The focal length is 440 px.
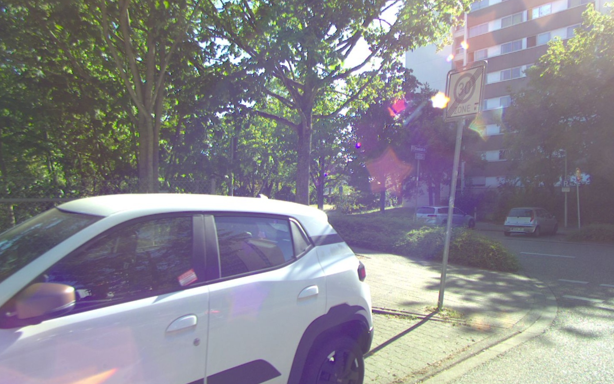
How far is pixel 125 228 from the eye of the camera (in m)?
2.16

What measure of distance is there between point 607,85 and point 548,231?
924 cm

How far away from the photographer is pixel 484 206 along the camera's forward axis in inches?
1577

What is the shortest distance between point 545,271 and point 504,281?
2387mm

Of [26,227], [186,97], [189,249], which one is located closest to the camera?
[26,227]

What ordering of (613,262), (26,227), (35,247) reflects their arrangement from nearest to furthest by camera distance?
(35,247)
(26,227)
(613,262)

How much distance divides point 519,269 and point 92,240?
9.44m

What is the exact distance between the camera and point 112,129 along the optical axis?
663 centimetres

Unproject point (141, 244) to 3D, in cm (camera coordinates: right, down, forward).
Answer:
(-106, 32, 276)

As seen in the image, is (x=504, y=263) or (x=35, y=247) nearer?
(x=35, y=247)

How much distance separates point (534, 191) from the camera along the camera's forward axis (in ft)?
104

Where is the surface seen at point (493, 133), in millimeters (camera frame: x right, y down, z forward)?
(21277, -6364, 51498)

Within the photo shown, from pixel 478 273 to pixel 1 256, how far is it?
852 cm

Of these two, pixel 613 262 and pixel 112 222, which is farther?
pixel 613 262

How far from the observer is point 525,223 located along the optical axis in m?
22.3

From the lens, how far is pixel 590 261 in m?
11.4

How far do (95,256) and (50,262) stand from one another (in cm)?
29

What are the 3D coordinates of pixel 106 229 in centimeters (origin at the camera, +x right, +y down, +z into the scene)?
(-99, 18, 213)

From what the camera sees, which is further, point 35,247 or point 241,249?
point 241,249

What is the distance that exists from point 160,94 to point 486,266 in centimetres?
777

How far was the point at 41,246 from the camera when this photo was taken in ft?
6.78

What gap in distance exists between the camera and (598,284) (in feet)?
27.0

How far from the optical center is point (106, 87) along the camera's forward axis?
20.7 feet
